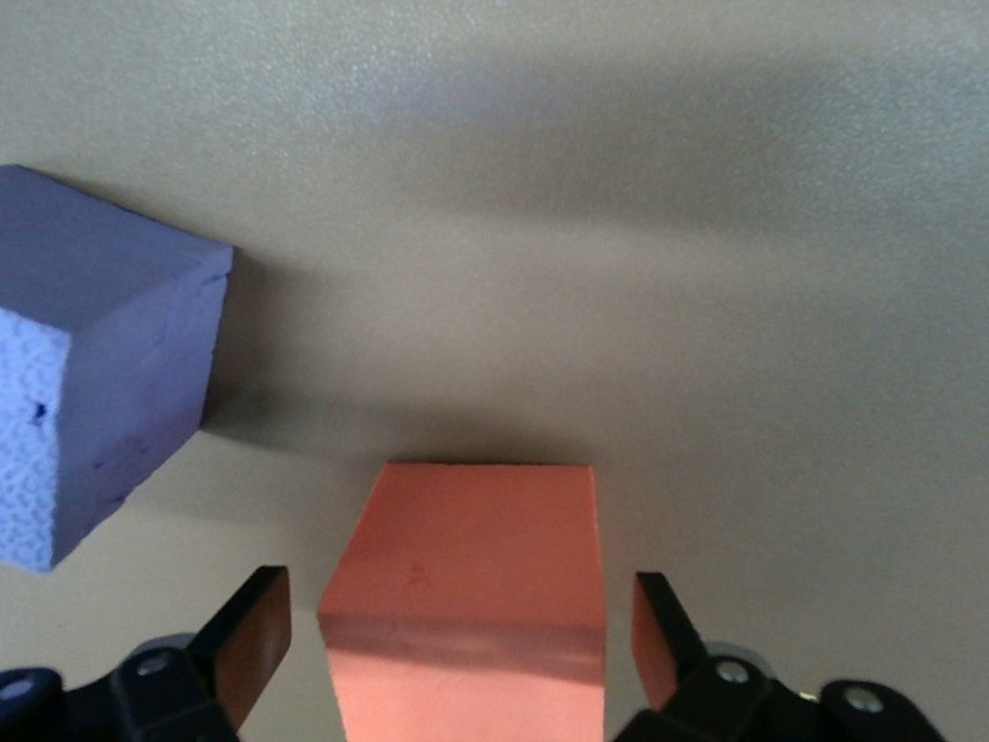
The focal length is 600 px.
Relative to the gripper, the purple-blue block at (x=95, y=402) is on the left.
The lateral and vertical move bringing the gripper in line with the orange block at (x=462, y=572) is 0 cm right and 2 cm up.
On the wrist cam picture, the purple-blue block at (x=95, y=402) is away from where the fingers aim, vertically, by 6 cm up.
